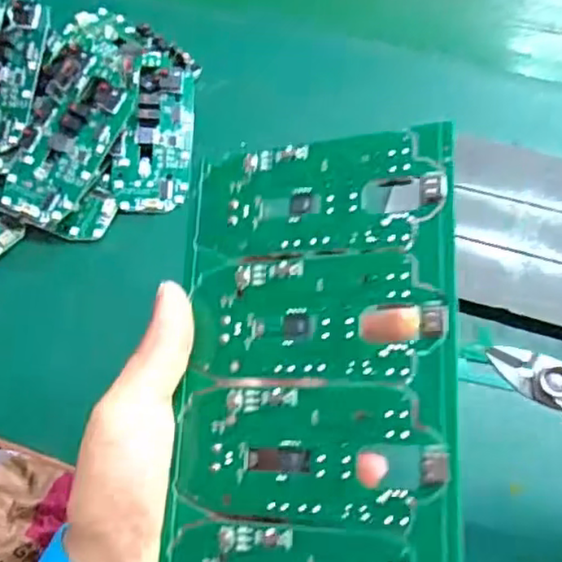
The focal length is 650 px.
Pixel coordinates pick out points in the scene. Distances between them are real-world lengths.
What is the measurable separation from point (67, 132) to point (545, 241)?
26.7 cm

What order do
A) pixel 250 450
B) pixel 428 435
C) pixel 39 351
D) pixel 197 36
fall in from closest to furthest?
pixel 428 435 → pixel 250 450 → pixel 39 351 → pixel 197 36

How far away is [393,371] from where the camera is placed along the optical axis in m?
0.218

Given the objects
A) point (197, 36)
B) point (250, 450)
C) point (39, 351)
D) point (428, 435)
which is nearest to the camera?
point (428, 435)

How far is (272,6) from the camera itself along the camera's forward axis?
43.8 cm

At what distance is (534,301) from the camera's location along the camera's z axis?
32.4 cm

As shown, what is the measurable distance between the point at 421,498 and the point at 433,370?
4.2 cm

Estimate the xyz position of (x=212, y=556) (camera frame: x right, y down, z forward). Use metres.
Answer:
(-0.024, 0.098, 0.227)

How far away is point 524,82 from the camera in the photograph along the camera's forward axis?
41.3cm

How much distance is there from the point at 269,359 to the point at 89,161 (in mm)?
186

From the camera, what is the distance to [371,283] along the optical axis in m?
0.231

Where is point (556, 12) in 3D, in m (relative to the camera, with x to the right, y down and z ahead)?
(0.180, -0.175, 0.425)

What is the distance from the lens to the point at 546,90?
1.335 ft

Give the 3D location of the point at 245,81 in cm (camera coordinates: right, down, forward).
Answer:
(-2.3, -12.6, 41.7)

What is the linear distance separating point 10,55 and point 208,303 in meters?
0.222

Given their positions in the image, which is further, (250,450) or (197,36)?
(197,36)

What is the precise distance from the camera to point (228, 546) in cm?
22.6

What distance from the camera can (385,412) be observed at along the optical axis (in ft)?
0.707

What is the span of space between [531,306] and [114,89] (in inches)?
10.04

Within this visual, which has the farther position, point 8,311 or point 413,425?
point 8,311

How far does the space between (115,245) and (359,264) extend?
184mm

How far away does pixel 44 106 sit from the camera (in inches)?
14.54
